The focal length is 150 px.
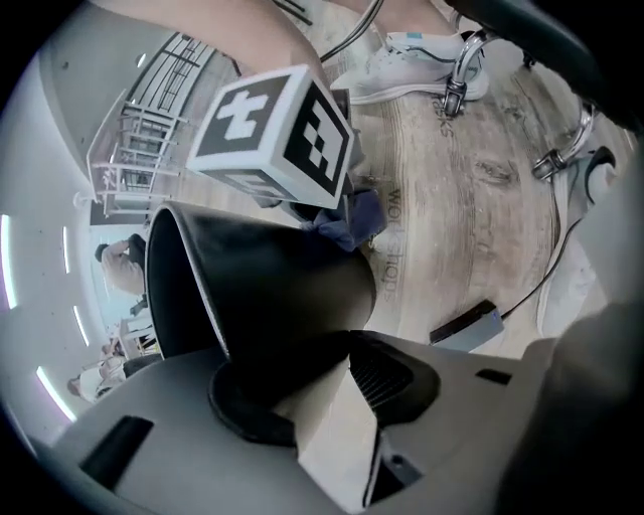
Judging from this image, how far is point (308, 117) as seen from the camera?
0.204 feet

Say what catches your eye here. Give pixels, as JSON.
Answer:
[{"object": "cloth", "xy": [352, 217]}, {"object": "trash bin", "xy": [271, 282]}]

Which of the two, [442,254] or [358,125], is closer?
[442,254]

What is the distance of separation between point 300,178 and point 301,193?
1.6cm

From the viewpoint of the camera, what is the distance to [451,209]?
18.9 centimetres

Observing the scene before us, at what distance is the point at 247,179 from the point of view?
0.079 metres

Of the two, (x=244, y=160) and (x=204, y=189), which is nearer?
(x=244, y=160)

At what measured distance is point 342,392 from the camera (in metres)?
0.306

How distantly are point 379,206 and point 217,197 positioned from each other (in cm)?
61.1

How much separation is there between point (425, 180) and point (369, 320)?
0.263 metres

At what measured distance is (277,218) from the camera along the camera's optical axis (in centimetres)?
35.7

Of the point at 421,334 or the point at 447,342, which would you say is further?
the point at 421,334

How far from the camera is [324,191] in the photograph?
92 mm

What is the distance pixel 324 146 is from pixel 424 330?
11.64 inches

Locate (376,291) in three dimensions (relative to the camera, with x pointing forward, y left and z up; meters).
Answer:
(0.258, -0.095, -0.062)

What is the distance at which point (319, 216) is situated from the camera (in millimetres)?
188

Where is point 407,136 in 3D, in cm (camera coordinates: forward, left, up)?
(20.5, -14.7, 21.1)

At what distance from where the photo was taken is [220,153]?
6.1 cm
